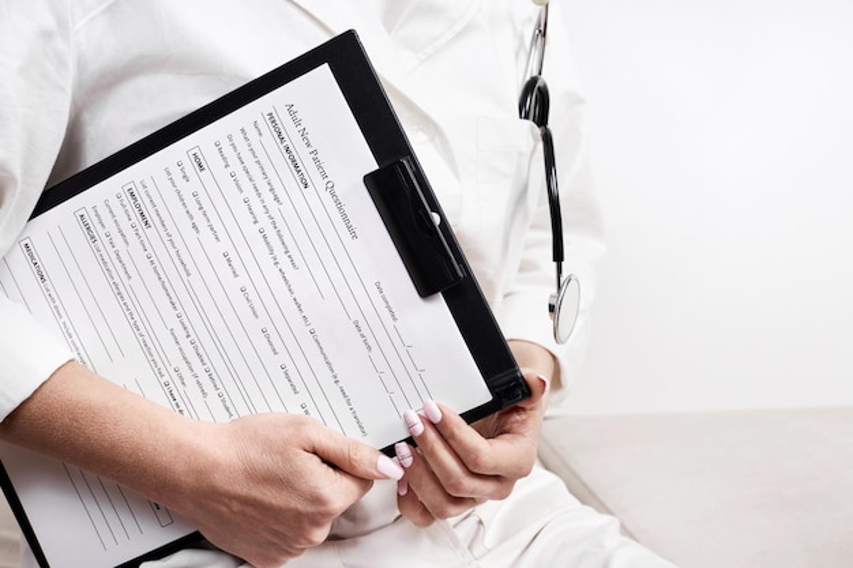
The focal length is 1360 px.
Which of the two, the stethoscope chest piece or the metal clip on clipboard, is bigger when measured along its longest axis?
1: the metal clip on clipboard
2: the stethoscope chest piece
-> 1
